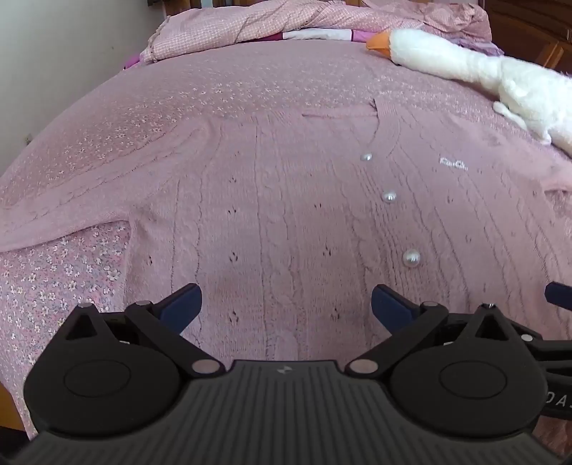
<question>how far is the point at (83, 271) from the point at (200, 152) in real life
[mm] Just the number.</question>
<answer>193</answer>
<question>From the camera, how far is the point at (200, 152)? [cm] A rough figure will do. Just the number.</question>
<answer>31</answer>
